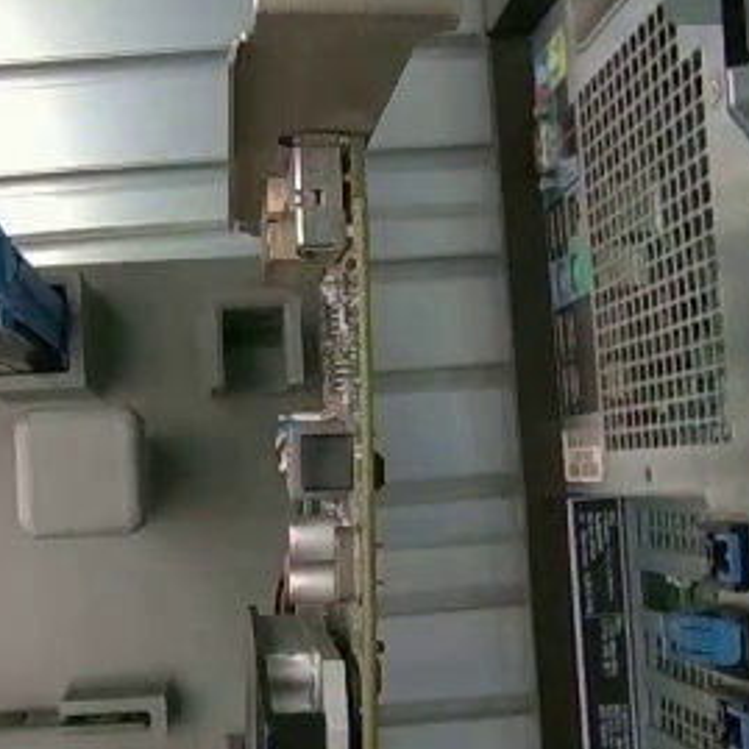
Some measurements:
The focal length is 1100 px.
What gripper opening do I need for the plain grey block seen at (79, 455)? 2.8 cm.
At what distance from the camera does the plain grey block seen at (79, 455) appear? 24.7 cm.
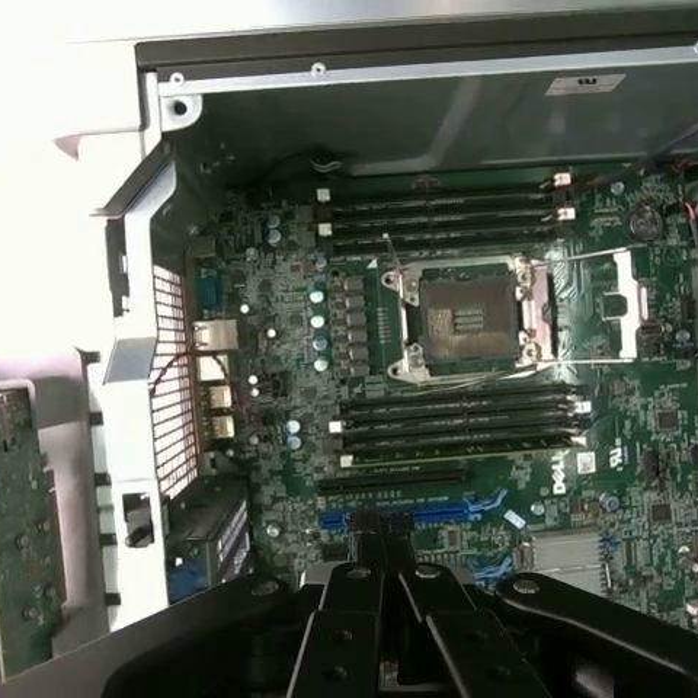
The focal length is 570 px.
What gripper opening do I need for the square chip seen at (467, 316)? 5.8 cm.
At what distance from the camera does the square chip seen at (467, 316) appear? 35.1 cm.
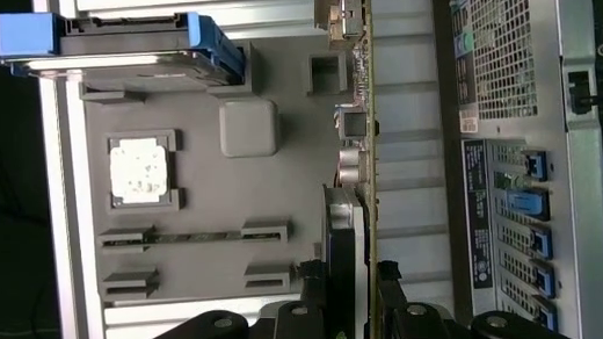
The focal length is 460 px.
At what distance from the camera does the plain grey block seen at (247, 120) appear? 23.2 cm.
